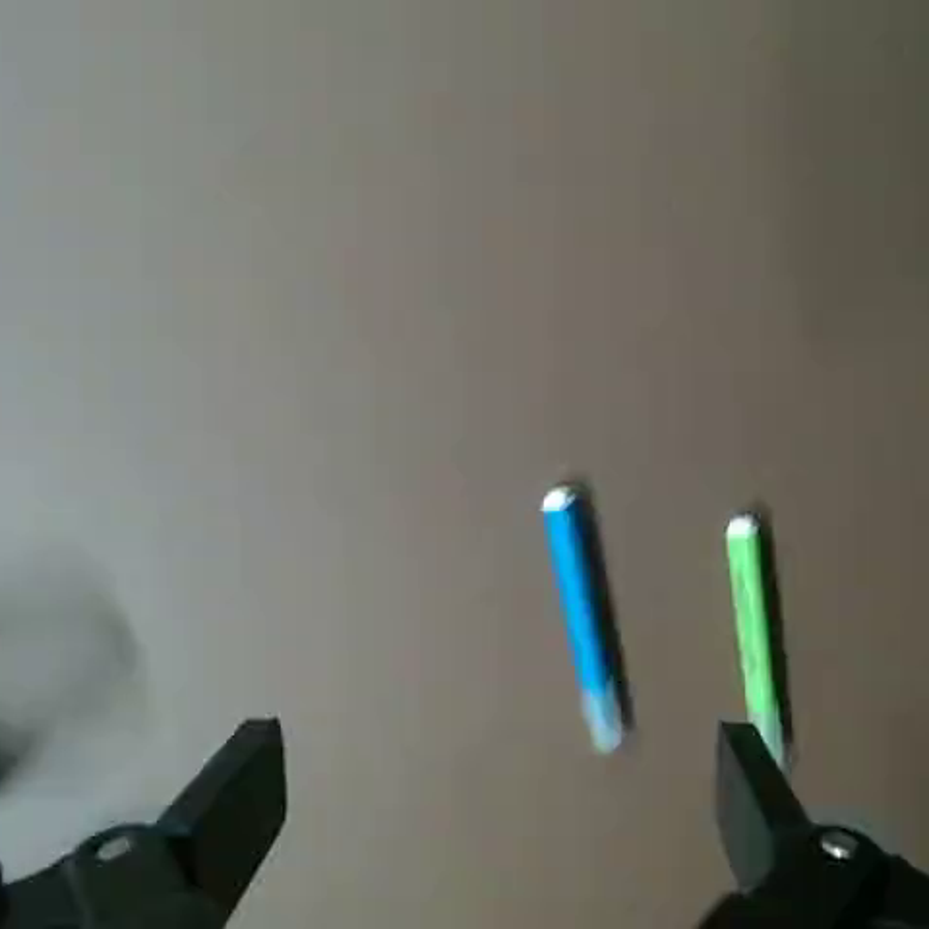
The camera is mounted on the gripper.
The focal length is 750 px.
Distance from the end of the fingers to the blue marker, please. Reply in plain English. Distance from the fingertips to the blue marker: 8.4 inches.
